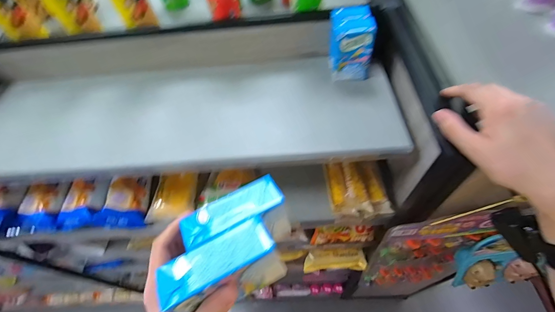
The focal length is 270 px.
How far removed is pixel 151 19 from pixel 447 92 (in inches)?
22.45

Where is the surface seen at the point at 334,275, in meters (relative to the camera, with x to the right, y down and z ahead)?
(0.257, 0.541, 1.225)

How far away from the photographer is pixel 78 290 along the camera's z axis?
4.339 feet

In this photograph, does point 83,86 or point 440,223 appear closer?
point 440,223

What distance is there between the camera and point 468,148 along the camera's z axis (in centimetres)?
30.2

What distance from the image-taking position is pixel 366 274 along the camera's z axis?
786 mm

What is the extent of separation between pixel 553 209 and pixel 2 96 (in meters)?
0.98

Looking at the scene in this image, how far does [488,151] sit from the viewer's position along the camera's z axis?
0.29m

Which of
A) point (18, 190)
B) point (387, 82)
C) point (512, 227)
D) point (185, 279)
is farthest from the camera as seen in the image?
point (18, 190)

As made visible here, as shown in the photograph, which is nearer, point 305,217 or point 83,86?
point 305,217

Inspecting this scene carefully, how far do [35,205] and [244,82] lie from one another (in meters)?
0.54

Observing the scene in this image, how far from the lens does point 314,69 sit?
1.986ft

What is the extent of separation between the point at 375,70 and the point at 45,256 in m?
1.00

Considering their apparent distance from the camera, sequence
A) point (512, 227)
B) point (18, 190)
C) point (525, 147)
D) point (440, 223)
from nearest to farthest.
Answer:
1. point (525, 147)
2. point (512, 227)
3. point (440, 223)
4. point (18, 190)

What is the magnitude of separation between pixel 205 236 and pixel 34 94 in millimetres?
638

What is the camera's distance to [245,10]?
66.2 centimetres

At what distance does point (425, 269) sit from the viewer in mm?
723

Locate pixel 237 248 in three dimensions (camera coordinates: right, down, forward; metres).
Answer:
(-0.037, 0.085, 0.249)

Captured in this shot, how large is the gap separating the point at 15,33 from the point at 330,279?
1.31m

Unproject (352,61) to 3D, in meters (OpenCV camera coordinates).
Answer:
(0.145, -0.182, 0.516)

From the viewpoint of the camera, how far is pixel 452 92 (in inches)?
13.60

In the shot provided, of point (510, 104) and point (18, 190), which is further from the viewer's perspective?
point (18, 190)

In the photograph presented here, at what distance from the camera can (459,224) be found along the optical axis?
1.449ft
